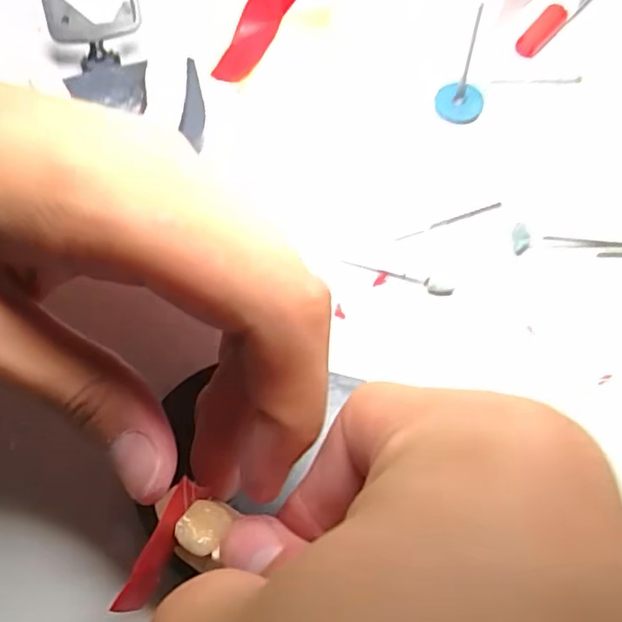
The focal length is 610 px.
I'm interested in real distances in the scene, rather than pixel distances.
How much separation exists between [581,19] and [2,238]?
0.899 ft

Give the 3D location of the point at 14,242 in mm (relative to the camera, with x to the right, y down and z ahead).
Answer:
(-59, -13, 115)

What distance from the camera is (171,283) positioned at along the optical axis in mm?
113

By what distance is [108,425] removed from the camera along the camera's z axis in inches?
5.29

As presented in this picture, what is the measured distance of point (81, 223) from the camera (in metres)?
0.11

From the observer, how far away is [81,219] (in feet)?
0.37

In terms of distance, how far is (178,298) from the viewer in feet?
0.38

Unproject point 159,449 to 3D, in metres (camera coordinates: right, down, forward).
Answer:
(-0.035, 0.032, 0.132)

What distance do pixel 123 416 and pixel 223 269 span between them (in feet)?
0.16

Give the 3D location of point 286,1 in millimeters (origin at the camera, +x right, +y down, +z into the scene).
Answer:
(-12, -126, 267)

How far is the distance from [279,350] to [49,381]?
0.06m

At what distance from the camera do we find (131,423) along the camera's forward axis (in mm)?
134

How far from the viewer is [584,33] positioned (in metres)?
0.30

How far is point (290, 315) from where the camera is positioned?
112 mm

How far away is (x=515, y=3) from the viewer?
28.2cm
